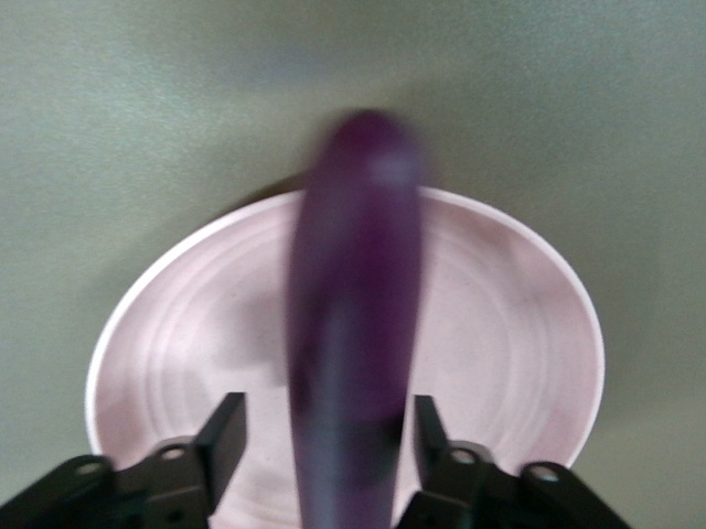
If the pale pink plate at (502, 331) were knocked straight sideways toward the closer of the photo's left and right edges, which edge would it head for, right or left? Right.
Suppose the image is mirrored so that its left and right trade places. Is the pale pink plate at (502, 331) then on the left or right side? Left.
